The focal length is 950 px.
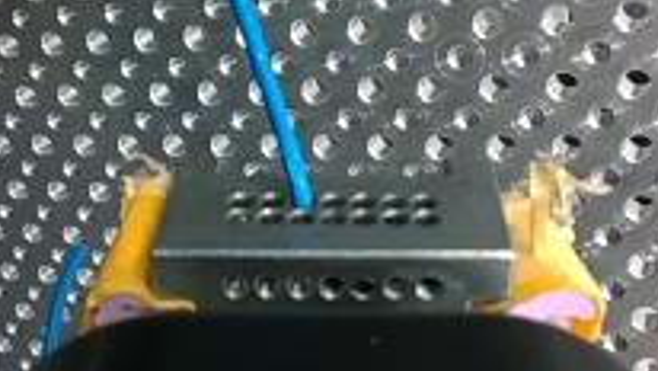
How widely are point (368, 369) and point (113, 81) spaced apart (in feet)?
0.90

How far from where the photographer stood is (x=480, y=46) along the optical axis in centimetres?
28.6

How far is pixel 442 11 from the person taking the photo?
0.934 feet

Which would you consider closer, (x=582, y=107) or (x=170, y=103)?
(x=582, y=107)

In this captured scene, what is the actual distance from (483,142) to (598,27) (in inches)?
2.06

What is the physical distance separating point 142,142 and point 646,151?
178mm

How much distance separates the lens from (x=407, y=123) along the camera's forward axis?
30.9cm

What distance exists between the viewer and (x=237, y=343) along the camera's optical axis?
0.09m

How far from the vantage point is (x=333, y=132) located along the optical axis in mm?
321

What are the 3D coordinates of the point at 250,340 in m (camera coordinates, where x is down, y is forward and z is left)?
(0.015, 0.091, 0.007)

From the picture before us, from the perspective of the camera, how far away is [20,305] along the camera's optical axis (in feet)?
1.38

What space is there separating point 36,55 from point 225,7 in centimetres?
8.2

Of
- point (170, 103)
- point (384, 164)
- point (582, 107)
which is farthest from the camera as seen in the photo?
point (170, 103)

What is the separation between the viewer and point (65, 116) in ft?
1.18

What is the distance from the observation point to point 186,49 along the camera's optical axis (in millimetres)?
326

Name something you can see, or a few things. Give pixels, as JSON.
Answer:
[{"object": "connector", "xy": [330, 244]}]

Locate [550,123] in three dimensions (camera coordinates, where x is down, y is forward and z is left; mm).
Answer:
(-19, 289, -67)

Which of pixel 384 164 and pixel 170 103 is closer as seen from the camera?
pixel 384 164
